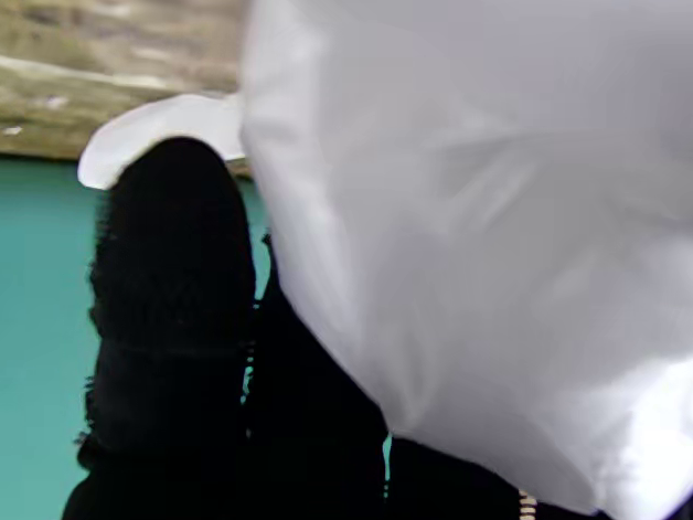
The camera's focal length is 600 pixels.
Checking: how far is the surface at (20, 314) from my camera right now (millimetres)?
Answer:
Approx. 184 mm.
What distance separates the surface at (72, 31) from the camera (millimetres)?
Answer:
Approx. 96 mm.
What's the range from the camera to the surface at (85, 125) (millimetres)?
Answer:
Approx. 152 mm.
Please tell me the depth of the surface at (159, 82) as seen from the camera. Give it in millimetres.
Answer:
Approx. 118 mm.
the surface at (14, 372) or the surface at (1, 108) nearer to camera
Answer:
The surface at (1, 108).
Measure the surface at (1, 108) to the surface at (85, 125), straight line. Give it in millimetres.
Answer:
Approx. 17 mm.
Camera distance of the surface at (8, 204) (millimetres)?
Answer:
Approx. 184 mm.
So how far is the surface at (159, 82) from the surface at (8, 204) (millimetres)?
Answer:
Approx. 91 mm.
